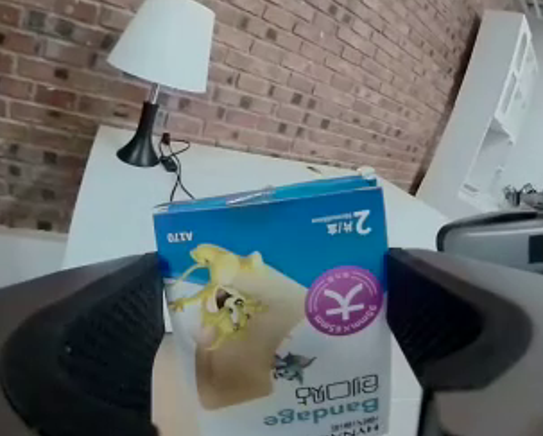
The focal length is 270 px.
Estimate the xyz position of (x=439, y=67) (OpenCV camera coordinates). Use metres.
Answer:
(0.988, -0.797, 1.229)

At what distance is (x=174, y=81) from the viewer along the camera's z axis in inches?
17.16

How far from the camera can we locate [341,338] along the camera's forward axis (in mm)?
99

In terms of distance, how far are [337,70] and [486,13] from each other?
129.4cm

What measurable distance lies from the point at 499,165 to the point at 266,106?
207.0 cm

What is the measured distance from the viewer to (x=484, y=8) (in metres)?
1.172

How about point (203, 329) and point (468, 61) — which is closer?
point (203, 329)

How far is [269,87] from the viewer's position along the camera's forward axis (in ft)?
2.720

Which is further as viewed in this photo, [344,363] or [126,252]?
[126,252]

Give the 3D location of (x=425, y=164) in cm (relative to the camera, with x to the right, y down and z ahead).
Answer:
(104.9, -31.2, 168.2)

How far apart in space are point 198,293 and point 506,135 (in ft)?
8.164

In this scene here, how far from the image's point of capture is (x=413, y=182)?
5.581ft

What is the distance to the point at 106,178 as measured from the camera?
476 millimetres

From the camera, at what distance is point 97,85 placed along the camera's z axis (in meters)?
0.591

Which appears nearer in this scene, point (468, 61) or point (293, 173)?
point (293, 173)

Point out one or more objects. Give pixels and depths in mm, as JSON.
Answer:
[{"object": "small blue-and-white cardboard bandage box", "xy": [278, 322], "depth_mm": 98}]

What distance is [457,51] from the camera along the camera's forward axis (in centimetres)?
124.7

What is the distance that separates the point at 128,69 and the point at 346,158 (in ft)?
3.381
